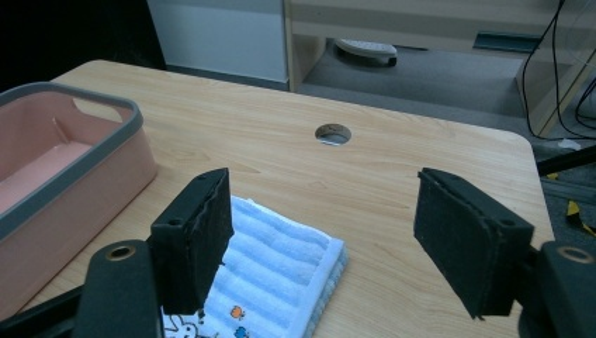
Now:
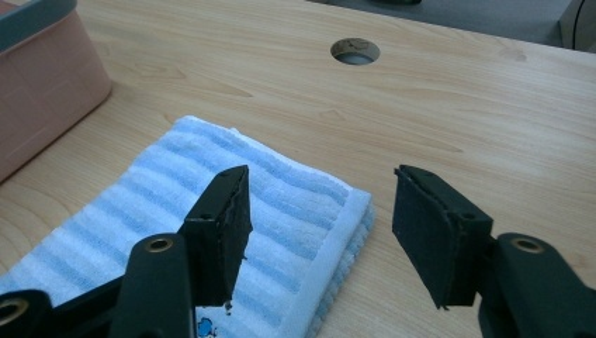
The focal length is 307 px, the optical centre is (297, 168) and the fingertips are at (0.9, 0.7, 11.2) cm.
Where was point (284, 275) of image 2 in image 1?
[289, 296]
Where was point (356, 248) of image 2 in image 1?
[335, 277]
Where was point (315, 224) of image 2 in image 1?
[308, 262]
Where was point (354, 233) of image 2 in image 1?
[334, 267]
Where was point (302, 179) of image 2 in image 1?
[299, 233]
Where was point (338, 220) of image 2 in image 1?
[322, 259]
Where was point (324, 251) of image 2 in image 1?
[314, 279]
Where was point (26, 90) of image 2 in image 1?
[110, 180]
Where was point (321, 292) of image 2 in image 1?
[312, 306]
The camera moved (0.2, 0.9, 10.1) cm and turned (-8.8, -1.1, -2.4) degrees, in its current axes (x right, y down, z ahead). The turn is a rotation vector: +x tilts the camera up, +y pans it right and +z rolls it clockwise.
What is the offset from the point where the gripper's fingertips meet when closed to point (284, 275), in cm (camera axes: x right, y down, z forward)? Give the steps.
In image 1: (289, 296)
Lens distortion: small
Corrected for the turn = (289, 296) rotated by (8.8, 1.1, 2.4) degrees = (291, 243)
Shift in y = 243 − 275 = -32 px
Pixels from centre = 243 − 168 = 75 px
Depth = (focal length × move down − pixels from centre × move ahead) / shift = (307 × 0.9 − 75 × 10.1) / (-32) = (276.3 − 757.5) / (-32) = -481.2 / (-32) = 15.0 cm
Right of the camera = (x − centre x) × depth / focal length = (284 − 297) × 15.0 / 307 = -0.6 cm
Down from the camera = (y − centre y) × depth / focal length = (275 − 168) × 15.0 / 307 = 5.2 cm
Offset = (right, down, depth) − fingertips = (-0.6, 5.2, 15.0) − (0.9, 0.7, 11.2) = (-1.5, 4.5, 3.8) cm
If I closed now, would that point be between the fingertips? no
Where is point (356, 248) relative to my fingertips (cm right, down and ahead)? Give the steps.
In image 1: (335, 277)
Lens distortion: small
Corrected for the turn = (335, 277) rotated by (8.8, 1.1, 2.4) degrees = (336, 228)
Shift in x = 336 − 356 = -20 px
Pixels from centre = 336 − 297 = 39 px
Depth = (focal length × move right − pixels from centre × move ahead) / shift = (307 × 0.2 − 39 × 10.1) / (-20) = (61.4 − 393.9) / (-20) = -332.5 / (-20) = 16.6 cm
Right of the camera = (x − centre x) × depth / focal length = (356 − 297) × 16.6 / 307 = 3.2 cm
Down from the camera = (y − centre y) × depth / focal length = (248 − 168) × 16.6 / 307 = 4.3 cm
Offset = (right, down, depth) − fingertips = (3.2, 4.3, 16.6) − (0.9, 0.7, 11.2) = (2.3, 3.6, 5.4) cm
If I closed now, would that point be between the fingertips? no
